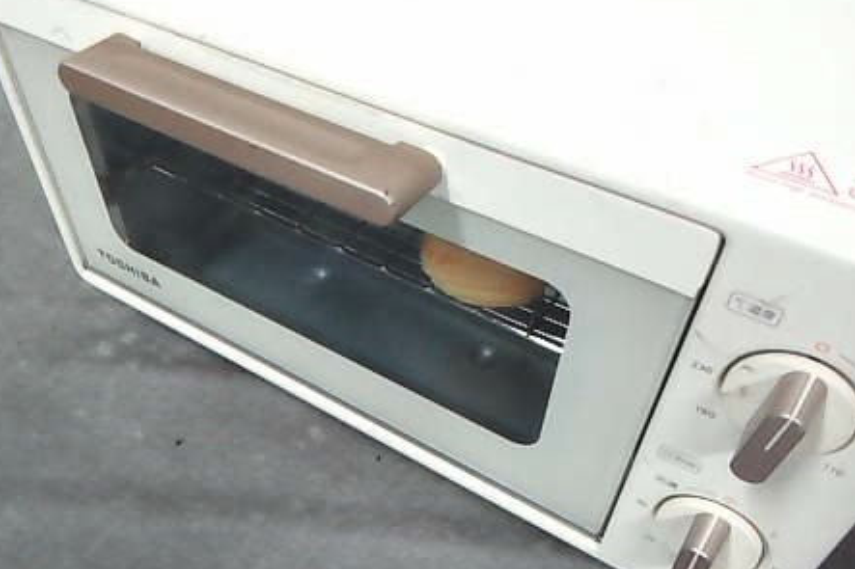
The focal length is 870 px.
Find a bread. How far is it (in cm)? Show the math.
Pixel: (473, 278)
Edge pixels: (421, 257), (527, 300)
Size in pixels = √((527 - 421)² + (300 - 257)²) = 114 px
Real size ≈ 4.4 cm
Distance = focal length × real size / size in pixels = 870 × 4.4 / 114 = 33.6 cm
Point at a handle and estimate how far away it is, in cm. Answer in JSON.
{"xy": [369, 178], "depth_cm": 24.4}
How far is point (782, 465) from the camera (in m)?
0.257
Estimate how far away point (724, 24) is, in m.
0.258
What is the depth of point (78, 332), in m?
0.476
